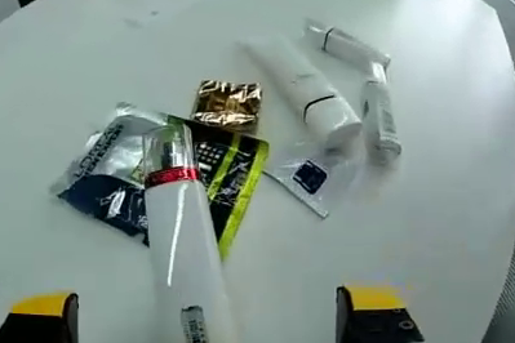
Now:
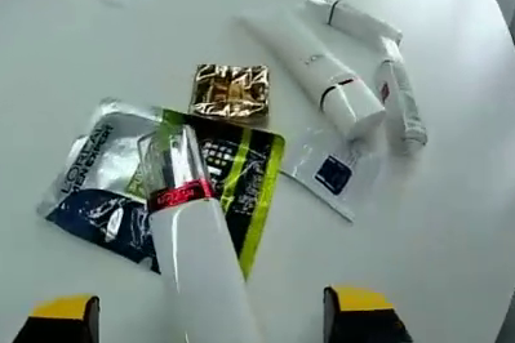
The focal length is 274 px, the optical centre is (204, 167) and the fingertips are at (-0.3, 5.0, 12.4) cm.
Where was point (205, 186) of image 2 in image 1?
[193, 171]
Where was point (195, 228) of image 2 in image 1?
[179, 203]
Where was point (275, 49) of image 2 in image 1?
[269, 70]
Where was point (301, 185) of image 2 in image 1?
[280, 183]
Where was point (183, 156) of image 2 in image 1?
[179, 150]
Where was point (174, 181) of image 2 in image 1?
[168, 166]
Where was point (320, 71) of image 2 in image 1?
[306, 89]
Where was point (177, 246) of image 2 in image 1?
[162, 219]
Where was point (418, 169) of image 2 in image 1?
[394, 177]
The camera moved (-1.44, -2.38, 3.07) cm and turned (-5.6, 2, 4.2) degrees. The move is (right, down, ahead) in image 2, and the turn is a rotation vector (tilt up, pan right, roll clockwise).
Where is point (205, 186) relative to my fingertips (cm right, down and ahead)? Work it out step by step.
Match in image 1: (193, 171)
Lens distortion: small
Corrected for the turn = (193, 171) rotated by (5.6, -2, -4.2) degrees = (183, 145)
Disparity in y = 145 - 186 = -41 px
Pixels from centre = 145 - 167 = -22 px
Depth = (focal length * move down - pixels from centre * move ahead) / disparity = (274 * (-2.38) - (-22) * 3.07) / (-41) = (-652.12 - (-67.54)) / (-41) = -584.58 / (-41) = 14.3 cm
Right of the camera = (x - centre x) * depth / focal length = (205 - 204) * 14.3 / 274 = 0.1 cm
Down from the camera = (y - centre y) * depth / focal length = (186 - 167) * 14.3 / 274 = 1.0 cm
Offset = (right, down, depth) - fingertips = (0.1, 1.0, 14.3) - (-0.3, 5.0, 12.4) = (0.4, -4.0, 1.9) cm
Would closing now pinch that exact spot? no
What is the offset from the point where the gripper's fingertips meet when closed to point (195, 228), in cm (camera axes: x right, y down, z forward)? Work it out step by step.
Match in image 1: (179, 203)
Lens distortion: small
Corrected for the turn = (179, 203) rotated by (5.6, -2, -4.2) degrees = (171, 178)
Disparity in y = 178 - 228 = -50 px
Pixels from centre = 178 - 167 = 11 px
Depth = (focal length * move down - pixels from centre * move ahead) / disparity = (274 * (-2.38) - 11 * 3.07) / (-50) = (-652.12 - 33.77) / (-50) = -685.89 / (-50) = 13.7 cm
Right of the camera = (x - centre x) * depth / focal length = (195 - 204) * 13.7 / 274 = -0.5 cm
Down from the camera = (y - centre y) * depth / focal length = (228 - 167) * 13.7 / 274 = 3.0 cm
Offset = (right, down, depth) - fingertips = (-0.5, 3.0, 13.7) - (-0.3, 5.0, 12.4) = (-0.2, -2.0, 1.3) cm
Would closing now pinch that exact spot? no
